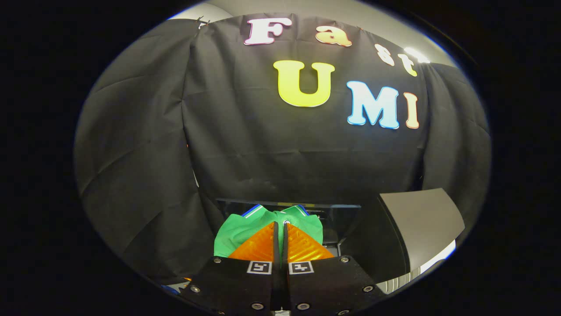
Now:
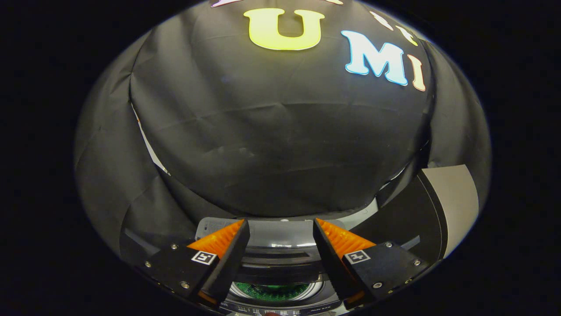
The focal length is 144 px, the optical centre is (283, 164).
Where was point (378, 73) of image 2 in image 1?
[373, 122]
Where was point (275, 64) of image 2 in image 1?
[296, 120]
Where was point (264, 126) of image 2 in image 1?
[286, 166]
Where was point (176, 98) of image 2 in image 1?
[222, 137]
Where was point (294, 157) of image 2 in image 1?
[306, 191]
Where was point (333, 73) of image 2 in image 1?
[338, 125]
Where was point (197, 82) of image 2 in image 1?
[239, 127]
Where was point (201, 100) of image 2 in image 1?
[242, 142]
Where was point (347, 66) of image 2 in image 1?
[349, 118]
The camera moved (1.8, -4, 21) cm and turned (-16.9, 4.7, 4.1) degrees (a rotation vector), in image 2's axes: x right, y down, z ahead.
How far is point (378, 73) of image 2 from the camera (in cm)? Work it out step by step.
Match in image 1: (373, 122)
Lens distortion: too large to triangulate
Depth by eye ≈ 41.8 cm
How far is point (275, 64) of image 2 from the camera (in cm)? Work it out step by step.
Match in image 1: (296, 120)
Lens distortion: too large to triangulate
Depth by eye ≈ 41.9 cm
